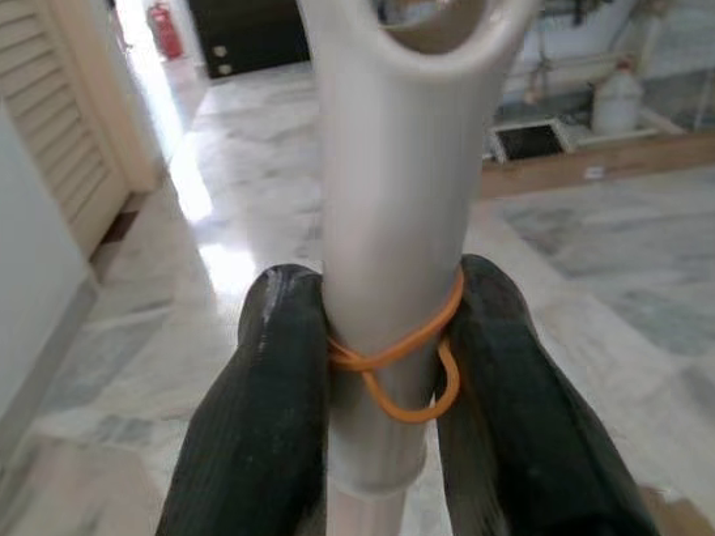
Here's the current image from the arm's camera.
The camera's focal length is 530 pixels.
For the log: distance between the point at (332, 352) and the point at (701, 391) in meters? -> About 1.137 meters.
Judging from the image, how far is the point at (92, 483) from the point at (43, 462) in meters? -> My estimate is 0.135 meters.
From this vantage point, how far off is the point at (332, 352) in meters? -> 0.077 meters from the camera.
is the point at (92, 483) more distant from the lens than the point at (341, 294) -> Yes.
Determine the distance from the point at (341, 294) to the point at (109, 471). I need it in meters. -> Estimated: 1.101 meters.
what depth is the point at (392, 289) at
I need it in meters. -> It's 0.072 meters away.
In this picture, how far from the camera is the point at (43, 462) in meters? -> Somewhere near 1.032 meters.
